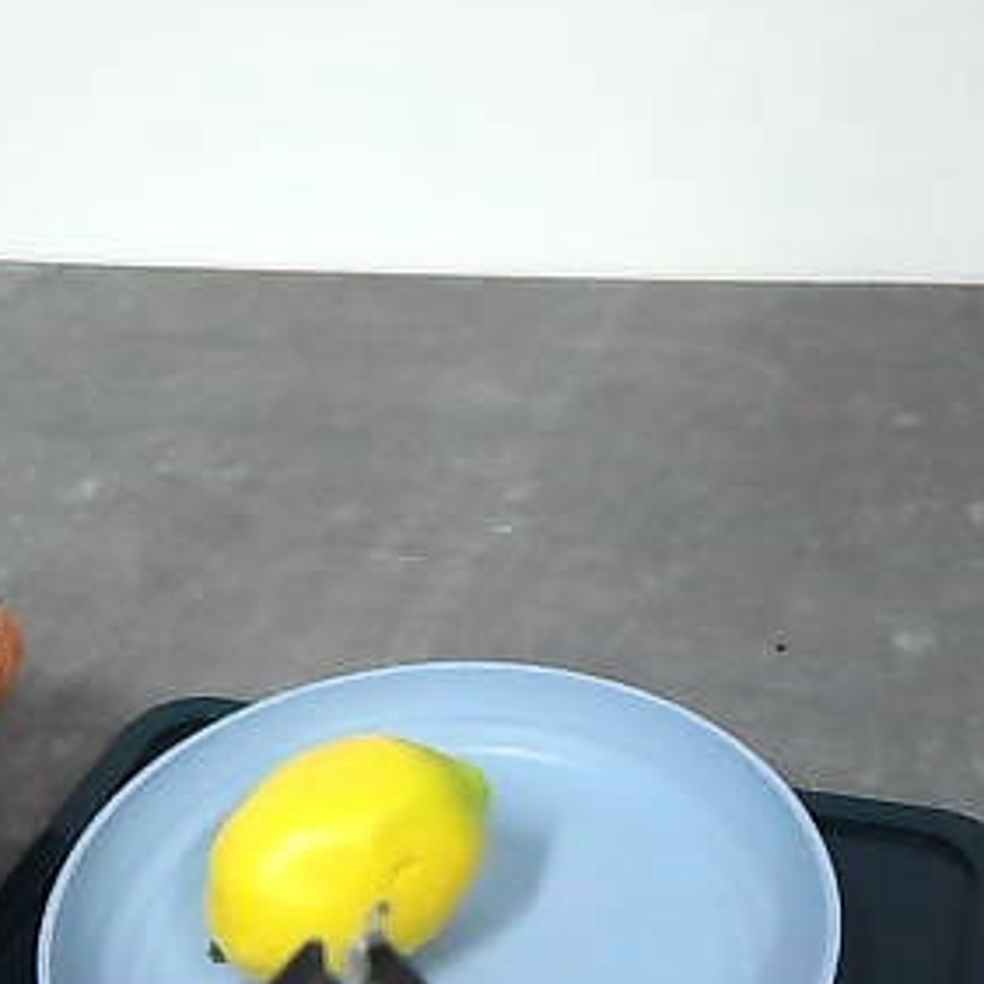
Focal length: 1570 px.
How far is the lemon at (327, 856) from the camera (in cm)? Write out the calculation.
Real span: about 6.7 cm
Opposite edges: (211, 856), (481, 856)
Span in the image = 481 - 211 = 270 px
Distance from the camera = focal length * real span / span in the image = 1570 * 6.7 / 270 = 39.0 cm
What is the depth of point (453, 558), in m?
0.577
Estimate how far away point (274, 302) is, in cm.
78.5
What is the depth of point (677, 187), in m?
0.717
